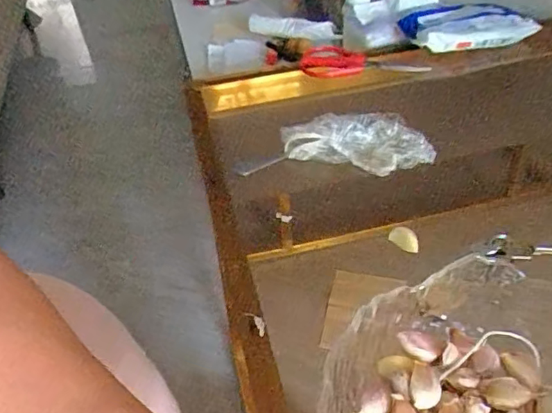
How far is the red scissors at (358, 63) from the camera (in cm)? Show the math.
Edge pixels: (299, 67), (431, 67)
Actual size across the line of sight: about 17.9 cm
Size in the image = 431 - 299 = 132 px
Focal length: about 520 px
Depth = focal length * actual size / size in the image = 520 * 17.9 / 132 = 70.5 cm
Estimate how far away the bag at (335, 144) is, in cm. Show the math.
Edge pixels: (241, 163), (431, 163)
Actual size across the line of sight: about 19.7 cm
Size in the image = 431 - 241 = 190 px
Depth = focal length * actual size / size in the image = 520 * 19.7 / 190 = 53.9 cm
